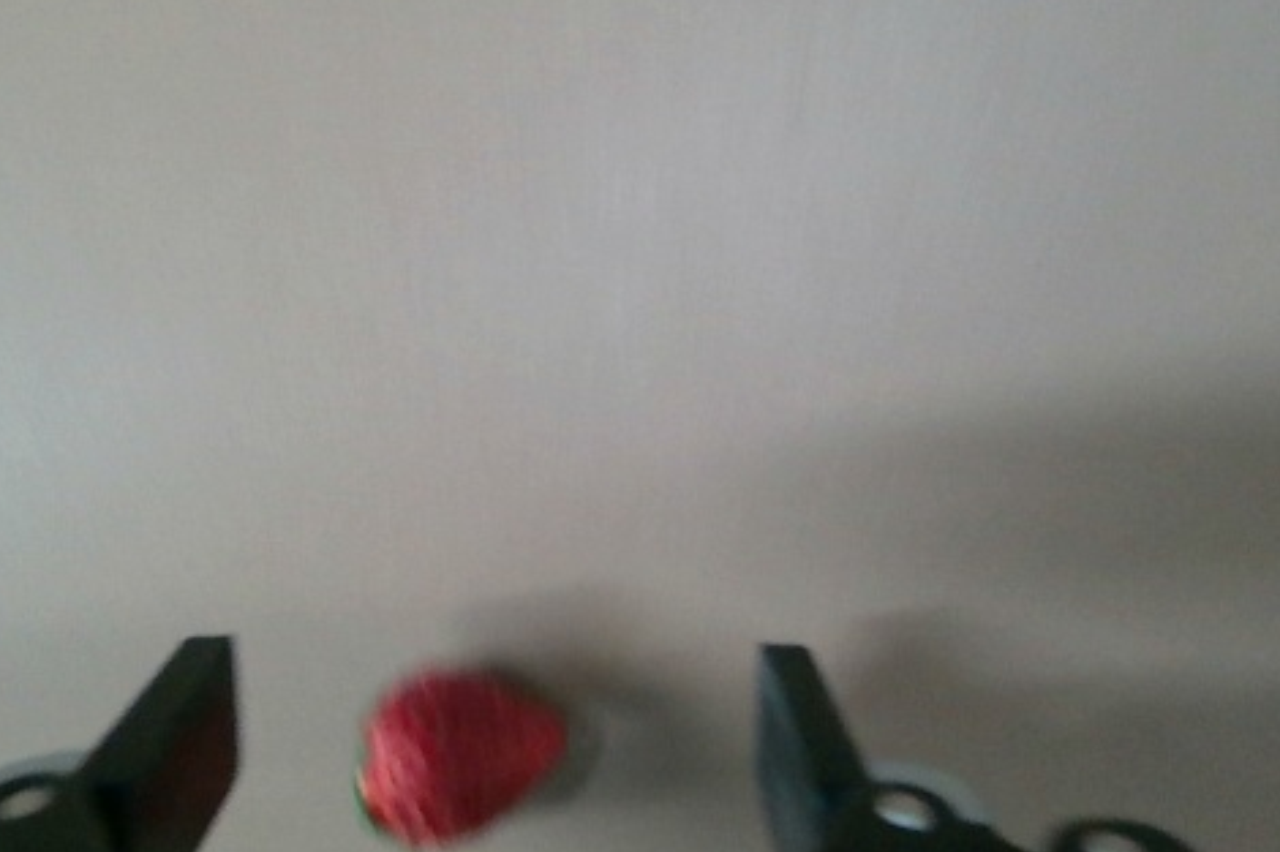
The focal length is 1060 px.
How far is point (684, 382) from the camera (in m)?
0.19
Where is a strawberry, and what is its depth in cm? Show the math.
Pixel: (461, 739)
Opposite edges: (372, 821), (521, 686)
Size in the image = √((521 - 372)² + (821 - 686)²) = 201 px
True size ≈ 3.6 cm
Distance from the camera = focal length × true size / size in the image = 1060 × 3.6 / 201 = 19.0 cm
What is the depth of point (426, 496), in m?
0.22
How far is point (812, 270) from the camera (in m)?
0.18
